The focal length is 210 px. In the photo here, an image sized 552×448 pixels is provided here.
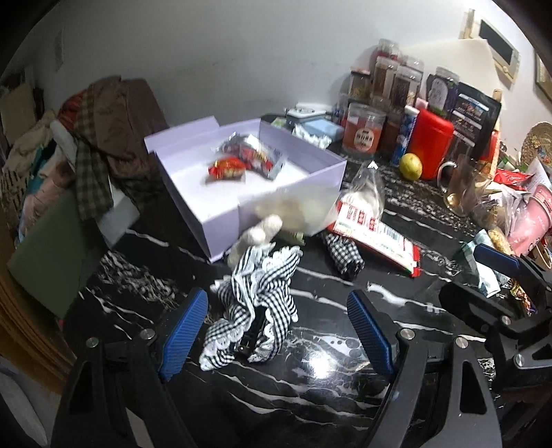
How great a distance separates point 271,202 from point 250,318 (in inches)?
4.55

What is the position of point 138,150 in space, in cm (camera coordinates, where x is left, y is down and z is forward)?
(50.3, -30.5, 62.0)

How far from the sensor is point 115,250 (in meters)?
0.228

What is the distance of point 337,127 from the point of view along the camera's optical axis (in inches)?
18.24

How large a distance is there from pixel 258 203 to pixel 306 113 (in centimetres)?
37.6

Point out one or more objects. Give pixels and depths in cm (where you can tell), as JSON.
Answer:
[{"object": "clear plastic bag", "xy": [365, 192]}, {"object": "open lilac cardboard box", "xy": [220, 220], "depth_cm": 19.9}, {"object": "green cushion", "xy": [45, 248]}, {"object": "black marble-veined tabletop", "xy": [328, 396], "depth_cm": 13.6}]

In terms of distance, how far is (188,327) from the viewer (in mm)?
84

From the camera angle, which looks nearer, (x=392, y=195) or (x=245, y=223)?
(x=245, y=223)

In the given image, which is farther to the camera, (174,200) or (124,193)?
(124,193)

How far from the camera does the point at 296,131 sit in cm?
46.2

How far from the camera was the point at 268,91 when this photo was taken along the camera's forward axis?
0.581 metres

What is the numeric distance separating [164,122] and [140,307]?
82.8 centimetres

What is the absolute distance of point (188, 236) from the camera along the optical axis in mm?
250

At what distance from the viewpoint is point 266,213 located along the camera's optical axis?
8.19 inches

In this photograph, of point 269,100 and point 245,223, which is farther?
point 269,100

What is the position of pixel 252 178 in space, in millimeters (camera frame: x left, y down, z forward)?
(36, -88, 333)

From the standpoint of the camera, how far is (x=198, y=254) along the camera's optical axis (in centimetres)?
23.3

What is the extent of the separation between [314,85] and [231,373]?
702 mm
